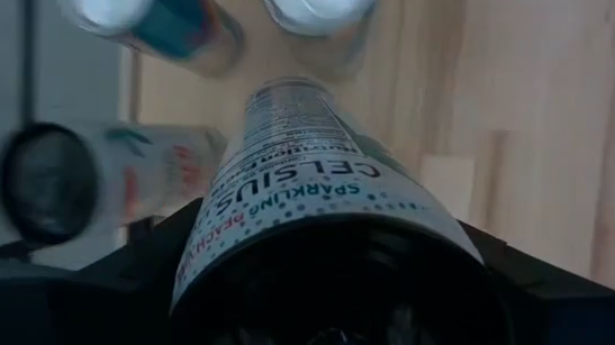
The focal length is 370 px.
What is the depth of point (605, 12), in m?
0.280
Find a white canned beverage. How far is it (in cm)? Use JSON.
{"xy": [91, 174], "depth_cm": 15.3}
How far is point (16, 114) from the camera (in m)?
1.394
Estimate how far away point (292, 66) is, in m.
0.288
